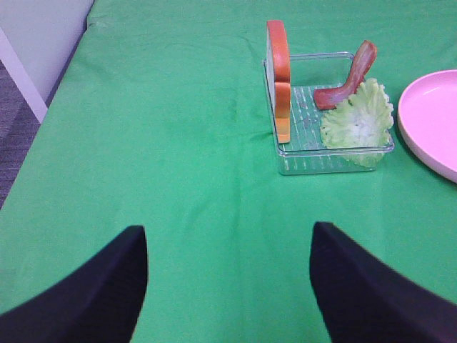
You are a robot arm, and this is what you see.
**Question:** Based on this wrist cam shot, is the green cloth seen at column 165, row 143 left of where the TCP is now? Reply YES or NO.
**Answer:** YES

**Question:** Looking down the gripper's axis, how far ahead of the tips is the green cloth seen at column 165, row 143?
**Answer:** The green cloth seen at column 165, row 143 is 36.0 centimeters ahead.

